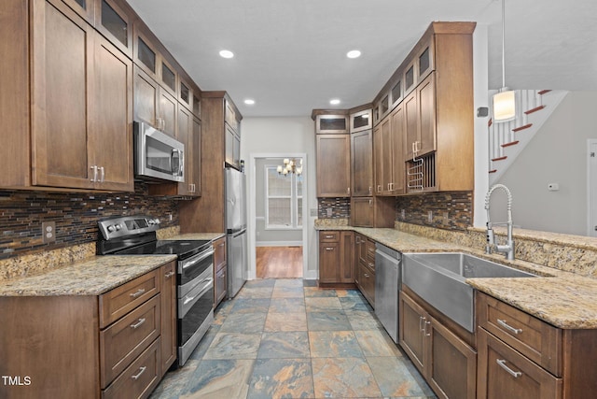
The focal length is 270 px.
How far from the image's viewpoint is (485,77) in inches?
88.0

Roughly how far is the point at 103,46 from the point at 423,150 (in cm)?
249

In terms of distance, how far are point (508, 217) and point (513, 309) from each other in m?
0.96

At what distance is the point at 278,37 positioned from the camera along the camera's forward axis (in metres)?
2.30

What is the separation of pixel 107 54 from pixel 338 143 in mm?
3080

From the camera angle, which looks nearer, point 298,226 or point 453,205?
point 453,205

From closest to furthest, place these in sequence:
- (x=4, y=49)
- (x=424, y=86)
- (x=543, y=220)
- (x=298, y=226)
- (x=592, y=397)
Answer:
(x=592, y=397) < (x=4, y=49) < (x=424, y=86) < (x=543, y=220) < (x=298, y=226)

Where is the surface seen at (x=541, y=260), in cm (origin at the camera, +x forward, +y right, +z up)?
(162, 144, -36)

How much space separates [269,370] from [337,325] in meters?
0.94

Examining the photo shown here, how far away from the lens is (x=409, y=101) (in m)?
2.70

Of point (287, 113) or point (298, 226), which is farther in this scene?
point (298, 226)

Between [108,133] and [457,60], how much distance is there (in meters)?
2.62

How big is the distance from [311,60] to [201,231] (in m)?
2.32

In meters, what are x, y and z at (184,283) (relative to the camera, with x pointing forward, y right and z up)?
(2.09, -0.87, -0.64)

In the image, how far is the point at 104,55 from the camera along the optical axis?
1.68 metres

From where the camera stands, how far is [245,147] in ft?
14.8

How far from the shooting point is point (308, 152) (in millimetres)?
4512

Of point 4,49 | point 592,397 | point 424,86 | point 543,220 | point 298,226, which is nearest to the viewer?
point 592,397

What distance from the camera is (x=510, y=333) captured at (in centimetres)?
110

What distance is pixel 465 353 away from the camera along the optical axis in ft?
4.49

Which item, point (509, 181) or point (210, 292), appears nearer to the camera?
point (210, 292)

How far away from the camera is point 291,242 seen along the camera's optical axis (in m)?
7.39

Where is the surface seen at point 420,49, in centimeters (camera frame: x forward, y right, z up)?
(241, 107, 132)
